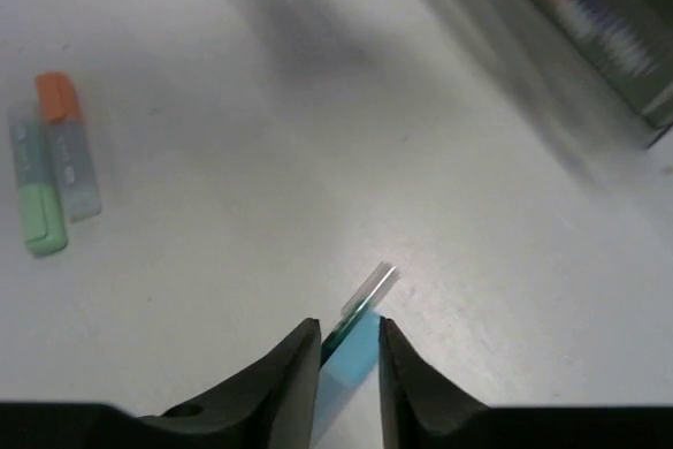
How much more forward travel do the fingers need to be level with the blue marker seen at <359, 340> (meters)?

0.060

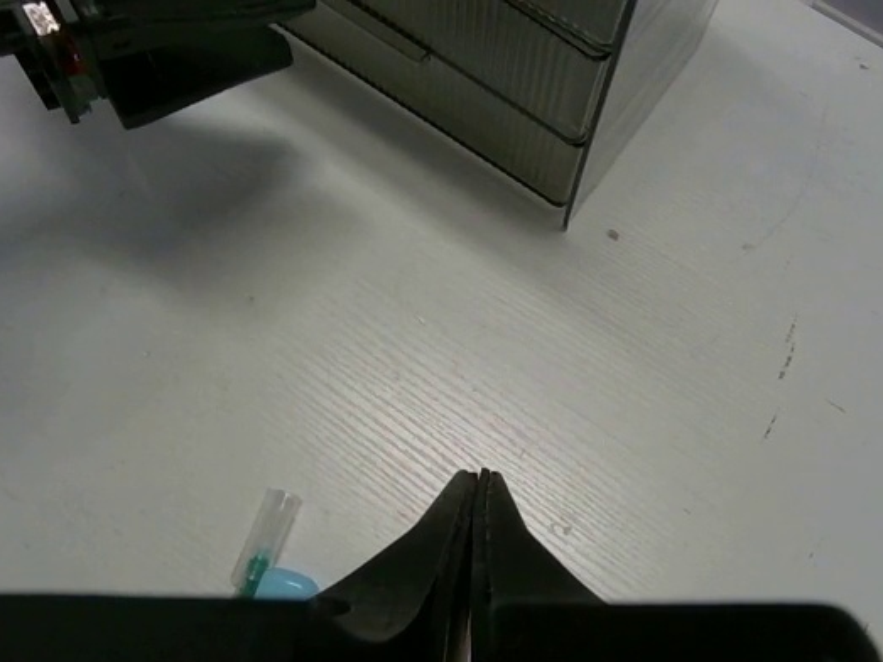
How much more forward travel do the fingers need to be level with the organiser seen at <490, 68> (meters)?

0.210

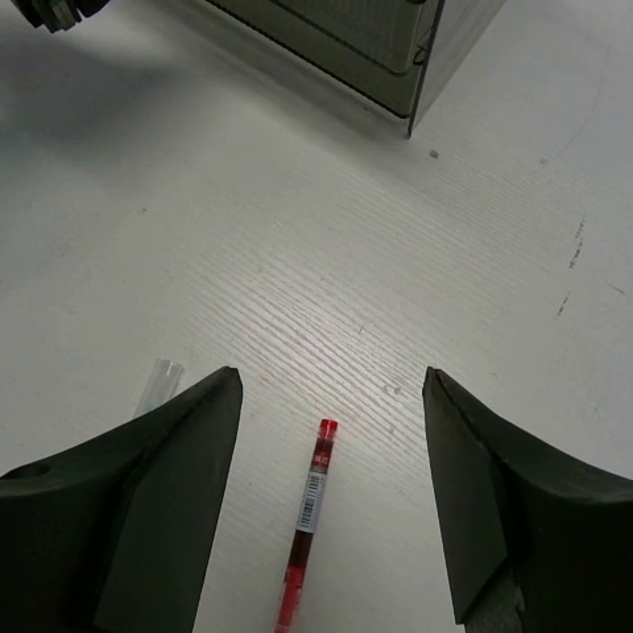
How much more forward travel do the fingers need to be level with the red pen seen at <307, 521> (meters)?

0.008

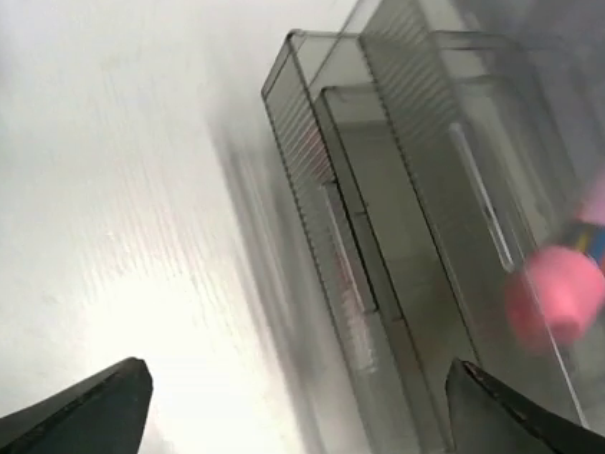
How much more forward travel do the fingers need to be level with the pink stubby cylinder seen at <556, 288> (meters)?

0.088

